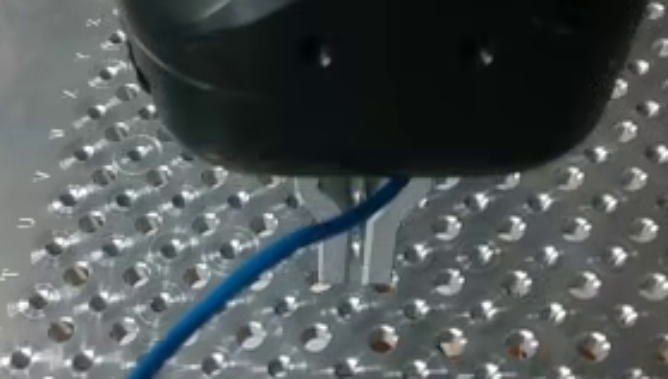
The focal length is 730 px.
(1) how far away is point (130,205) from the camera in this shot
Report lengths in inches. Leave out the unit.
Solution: 9.9
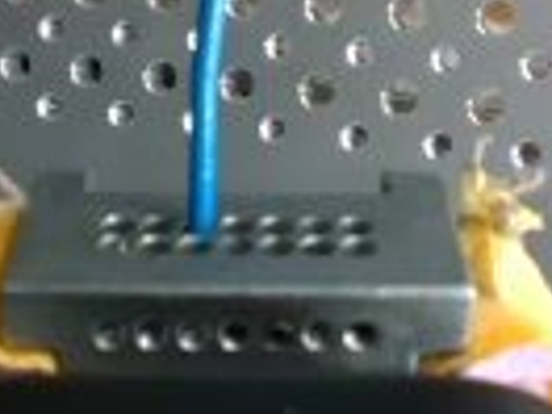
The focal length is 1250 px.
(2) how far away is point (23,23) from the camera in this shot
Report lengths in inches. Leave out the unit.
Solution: 12.4
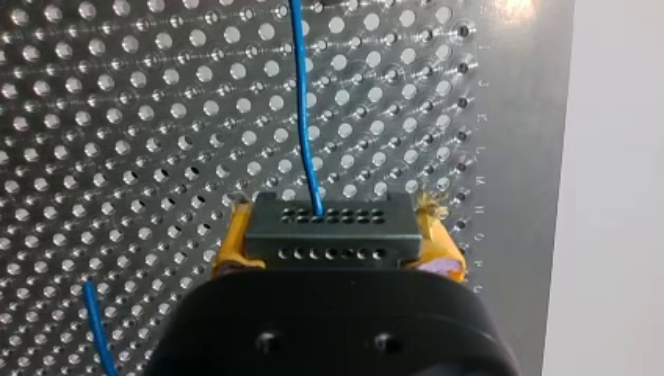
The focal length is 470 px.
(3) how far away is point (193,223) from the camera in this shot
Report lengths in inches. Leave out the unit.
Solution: 12.5
